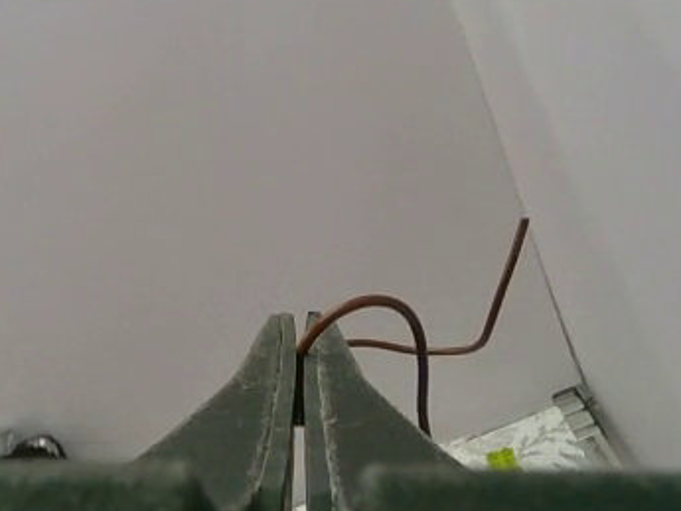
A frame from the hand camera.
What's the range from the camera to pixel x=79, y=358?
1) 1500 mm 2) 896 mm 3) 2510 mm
2)
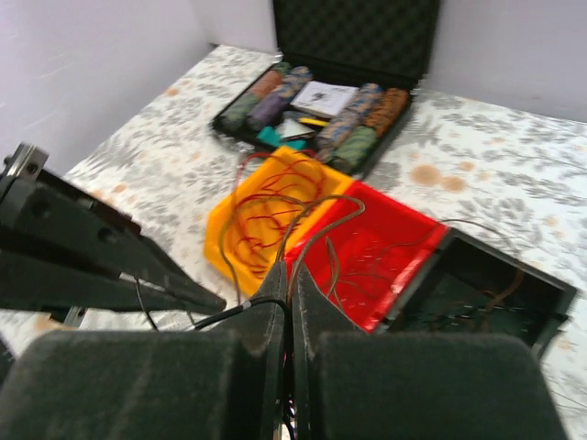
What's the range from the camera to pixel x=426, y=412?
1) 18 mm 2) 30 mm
2)
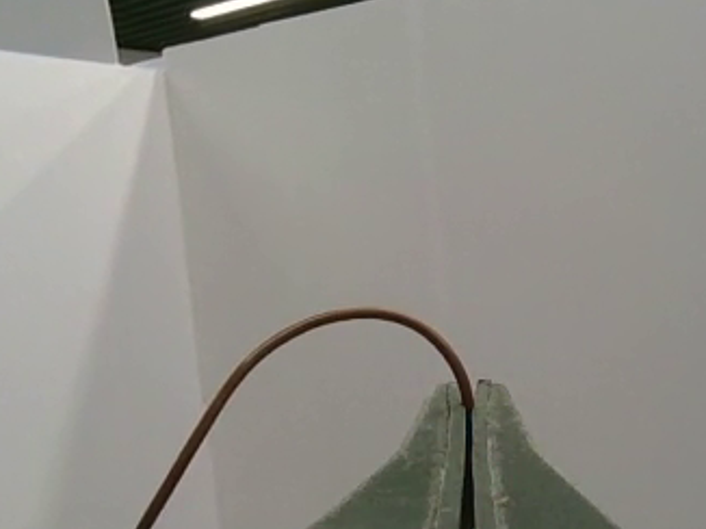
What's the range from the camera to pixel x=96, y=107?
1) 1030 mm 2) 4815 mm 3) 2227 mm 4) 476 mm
1)
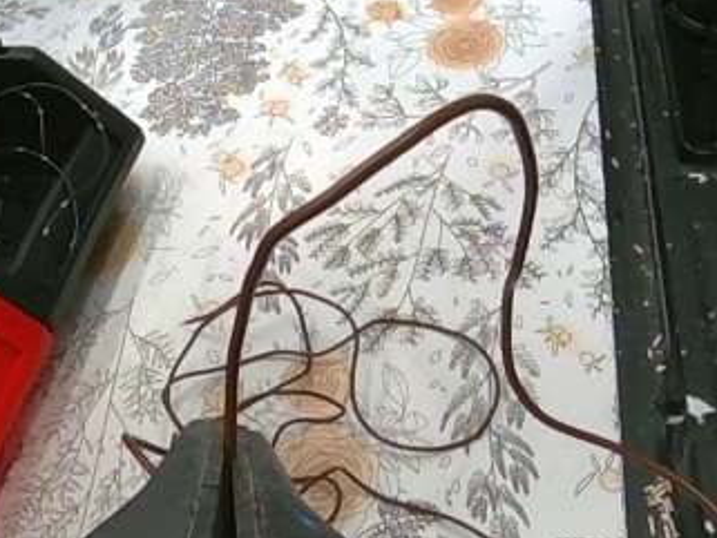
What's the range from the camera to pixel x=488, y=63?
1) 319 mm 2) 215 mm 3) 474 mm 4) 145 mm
3)
